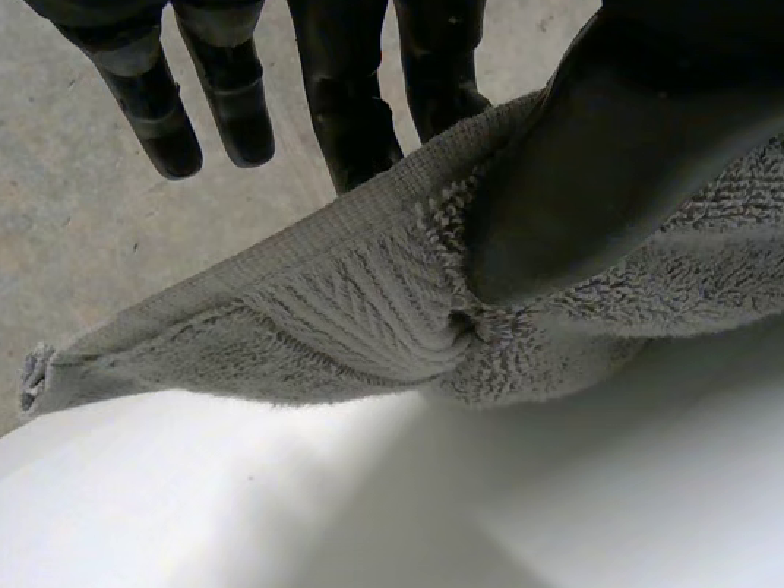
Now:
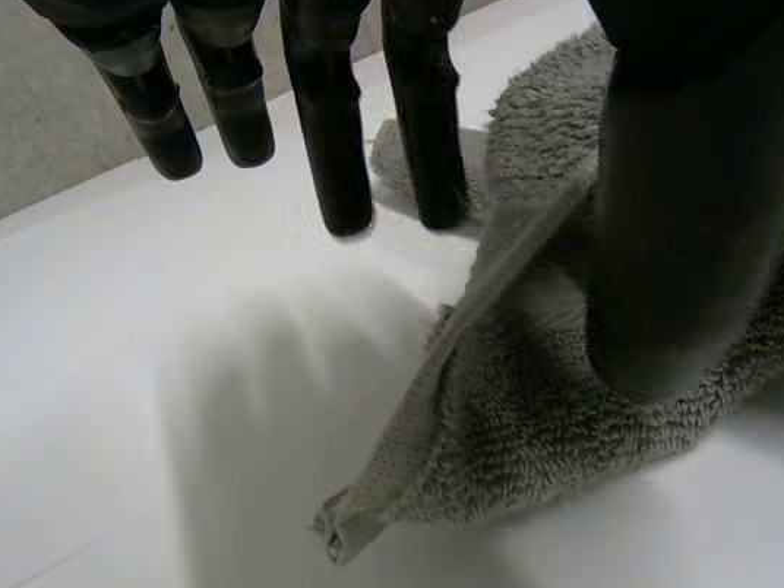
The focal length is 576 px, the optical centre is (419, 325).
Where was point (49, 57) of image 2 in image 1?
[19, 294]
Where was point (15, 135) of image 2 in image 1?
out of view
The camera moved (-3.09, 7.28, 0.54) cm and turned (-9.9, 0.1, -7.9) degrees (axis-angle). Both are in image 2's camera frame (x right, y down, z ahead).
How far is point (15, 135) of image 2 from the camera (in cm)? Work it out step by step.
Same point in image 1: out of view, so can't triangulate
Estimated depth ≈ 55.1 cm
